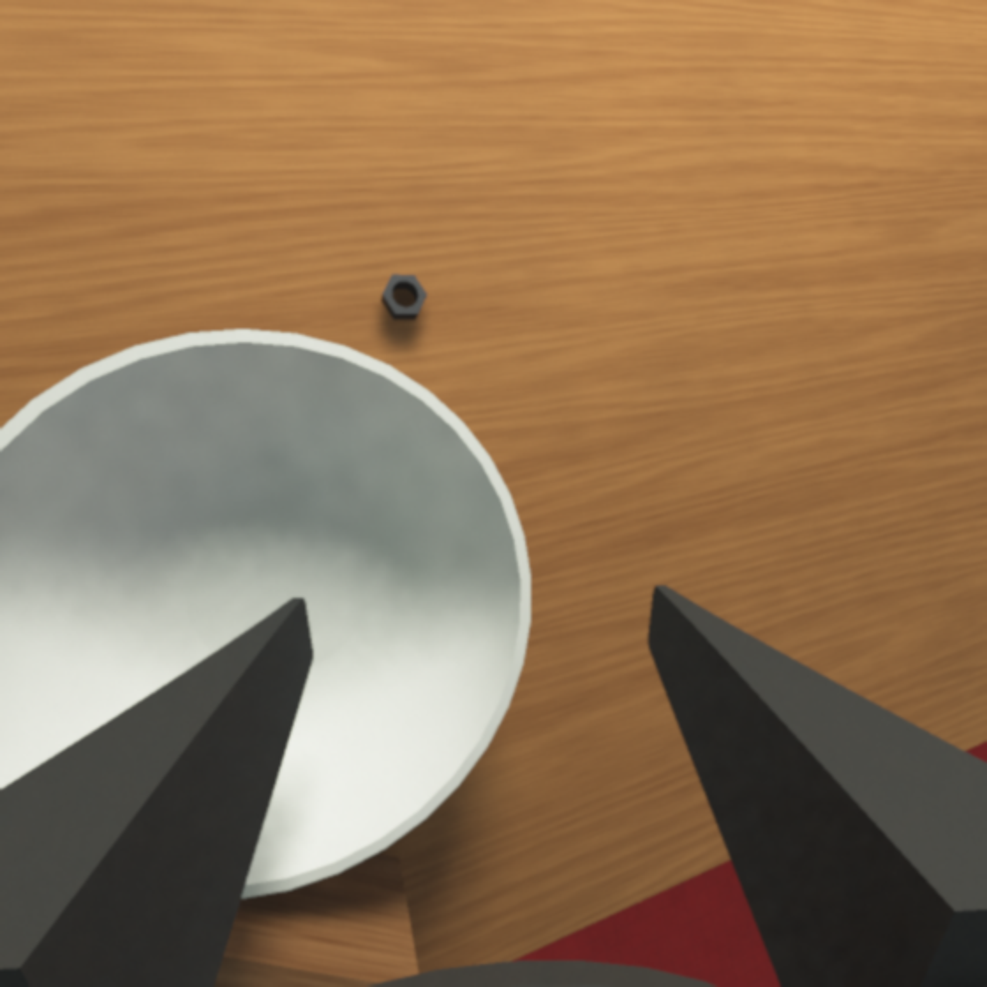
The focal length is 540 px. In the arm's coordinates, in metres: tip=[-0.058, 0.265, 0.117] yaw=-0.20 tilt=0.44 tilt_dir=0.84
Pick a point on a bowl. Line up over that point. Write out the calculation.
Bowl: at (240, 522)
Spot straight below the gripper: (451, 594)
Gap right in the picture ≈ -0.063 m
Gap up in the picture ≈ 0.024 m
Picture right, in the arm's axes = (cos(yaw), sin(yaw)) = (cos(-0.20), sin(-0.20)) = (0.980, -0.199)
Picture up, in the arm's axes = (-sin(yaw), cos(yaw)) = (0.199, 0.980)
Move = gap right · picture right + gap up · picture up = -0.063 · (0.980, -0.199) + 0.024 · (0.199, 0.980) = (-0.057, 0.036) m
Target = tip + move = (-0.058, 0.265) + (-0.057, 0.036) = (-0.115, 0.301) m
Length of the move = √((-0.057)² + 0.036²) = 0.067 m
Lined up before moving (within 0.02 m)? 0.067 ≥ 0.02, so no
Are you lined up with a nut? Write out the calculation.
Nut: at (404, 284)
Spot straight below the gripper: (451, 594)
Gap right in the picture ≈ -0.011 m
Gap up in the picture ≈ 0.102 m
Picture right, in the arm's axes = (cos(yaw), sin(yaw)) = (cos(-0.20), sin(-0.20)) = (0.980, -0.199)
Picture up, in the arm's axes = (-sin(yaw), cos(yaw)) = (0.199, 0.980)
Move = gap right · picture right + gap up · picture up = -0.011 · (0.980, -0.199) + 0.102 · (0.199, 0.980) = (0.010, 0.102) m
Target = tip + move = (-0.058, 0.265) + (0.010, 0.102) = (-0.048, 0.367) m
Length of the move = √(0.010² + 0.102²) = 0.102 m
Lined up (within 0.02 m)? 0.102 ≥ 0.02, so no
